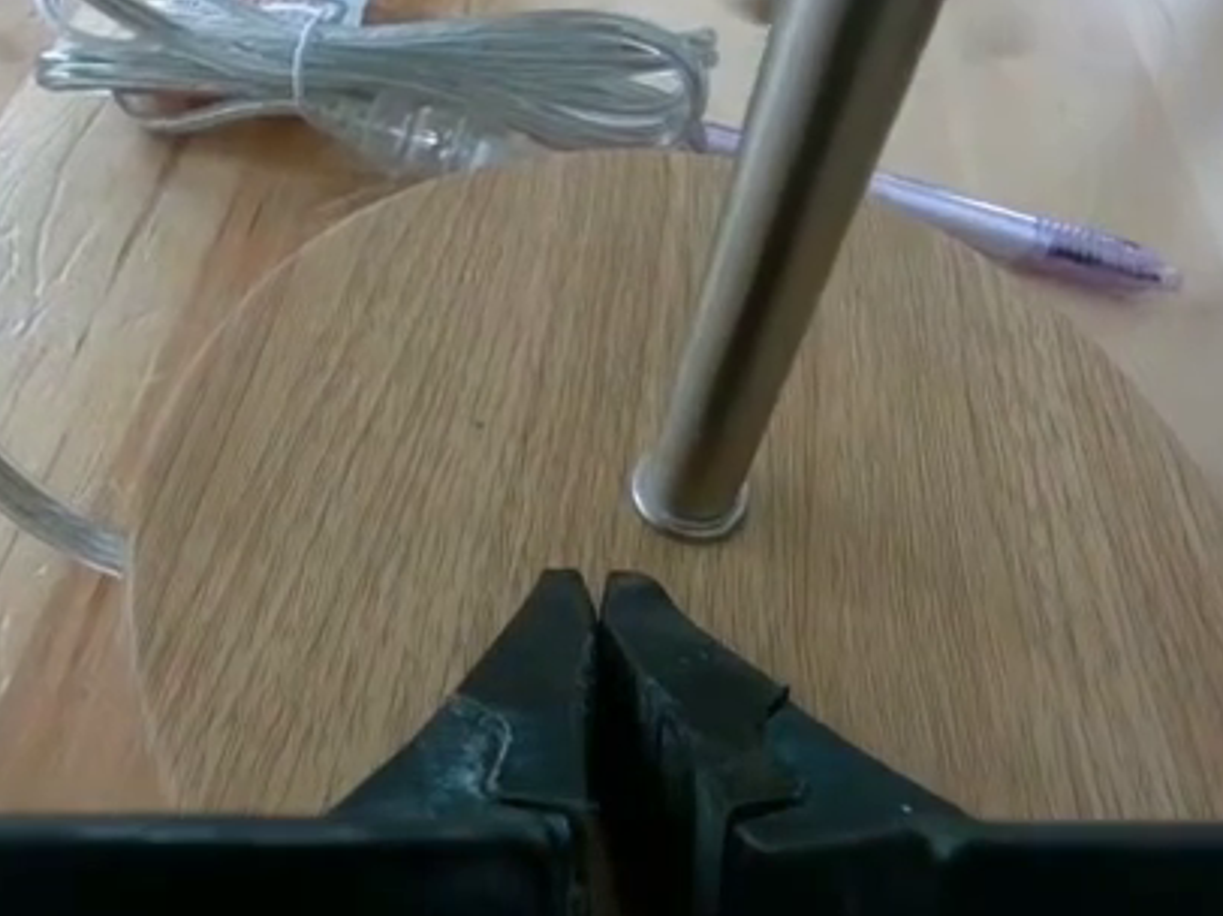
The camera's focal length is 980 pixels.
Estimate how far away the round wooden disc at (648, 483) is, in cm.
12.9
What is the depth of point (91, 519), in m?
0.147
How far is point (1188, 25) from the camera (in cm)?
24.2
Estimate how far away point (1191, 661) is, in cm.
11.7
